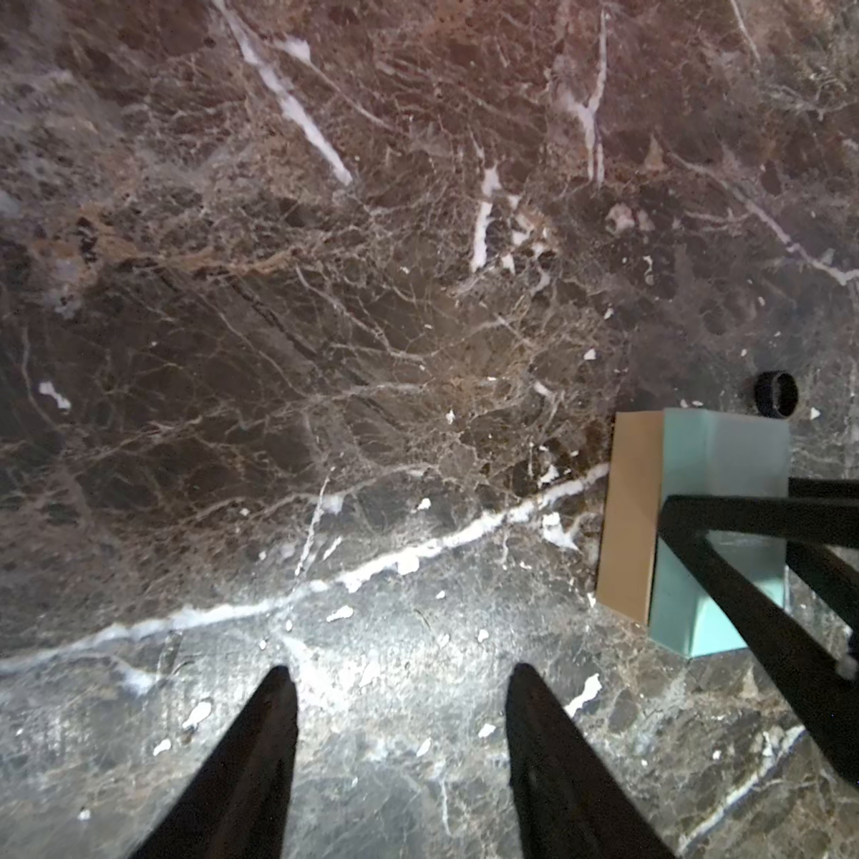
Side offset from my fingertips to the box at (679, 452) in centimetres? Roughly is fine.
10 cm right

How far into the scene is the box at (679, 452), counting from the camera in centimetres? Roughly is fine.
roughly 18 cm

